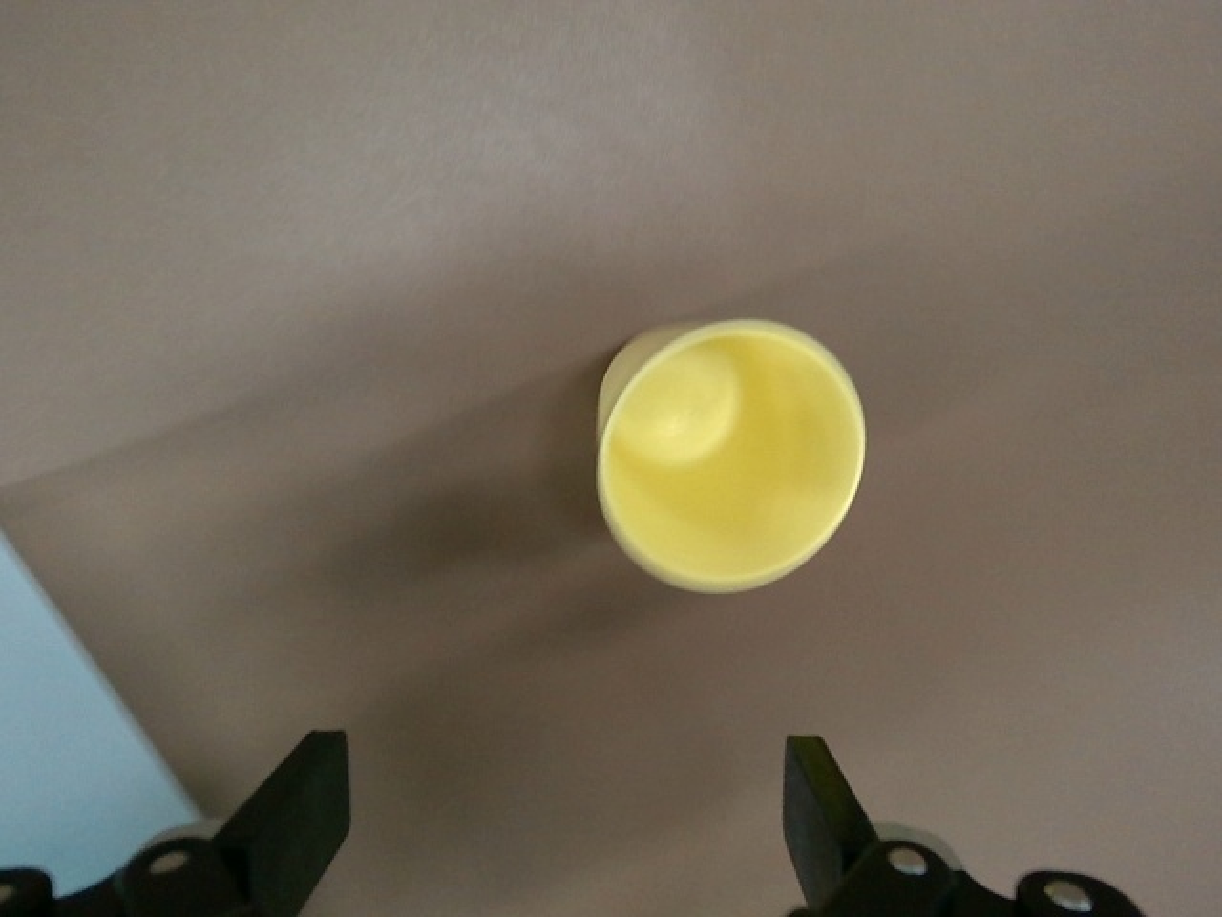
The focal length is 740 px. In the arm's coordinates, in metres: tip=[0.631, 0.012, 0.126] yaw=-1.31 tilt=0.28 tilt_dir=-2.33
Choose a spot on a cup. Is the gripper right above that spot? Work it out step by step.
Cup: at (732, 425)
Going straight down, the gripper lands at: (538, 521)
Gap right in the picture ≈ 0.076 m
Gap up in the picture ≈ 0.035 m
Picture right, in the arm's axes = (cos(yaw), sin(yaw)) = (cos(-1.31), sin(-1.31)) = (0.258, -0.966)
Picture up, in the arm's axes = (-sin(yaw), cos(yaw)) = (0.966, 0.258)
Move = gap right × picture right + gap up × picture up = 0.076 × (0.258, -0.966) + 0.035 × (0.966, 0.258) = (0.053, -0.064) m
Target = tip + move = (0.631, 0.012) + (0.053, -0.064) = (0.684, -0.052) m
Distance to move = √(0.053² + (-0.064)²) = 0.083 m
Lined up (within 0.02 m)? 0.083 ≥ 0.02, so no
